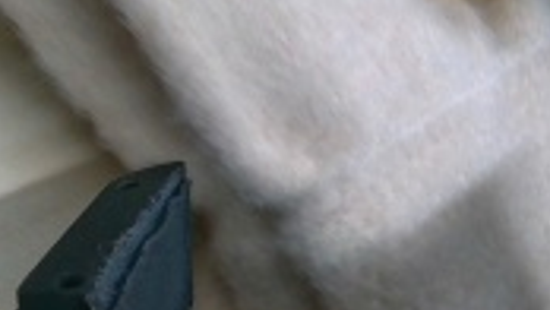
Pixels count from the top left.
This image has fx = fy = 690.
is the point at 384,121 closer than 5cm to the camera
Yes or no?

no

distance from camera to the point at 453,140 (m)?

about 0.116m

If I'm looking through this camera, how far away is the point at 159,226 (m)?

about 0.080m

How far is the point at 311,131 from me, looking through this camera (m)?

about 0.104m

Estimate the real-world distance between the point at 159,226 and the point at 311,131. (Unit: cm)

about 3.3cm

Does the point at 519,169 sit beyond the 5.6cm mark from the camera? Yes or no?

yes

